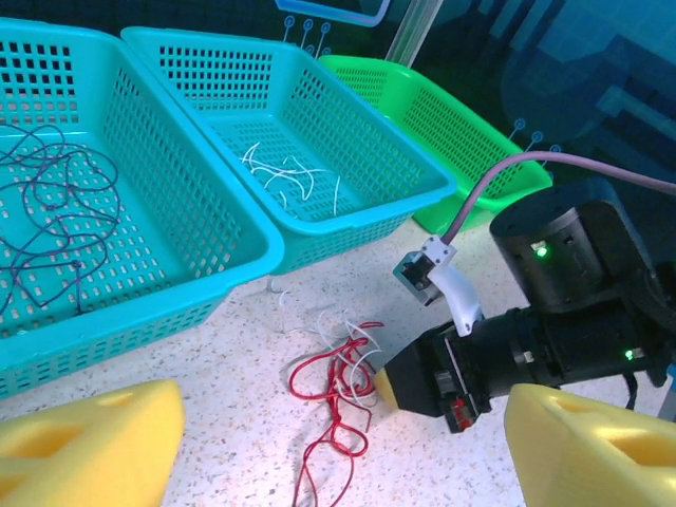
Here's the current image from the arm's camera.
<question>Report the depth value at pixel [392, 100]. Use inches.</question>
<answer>31.0in</answer>
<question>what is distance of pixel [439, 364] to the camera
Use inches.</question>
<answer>12.4in</answer>
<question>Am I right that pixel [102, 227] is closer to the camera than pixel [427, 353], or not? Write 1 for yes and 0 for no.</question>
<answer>0</answer>
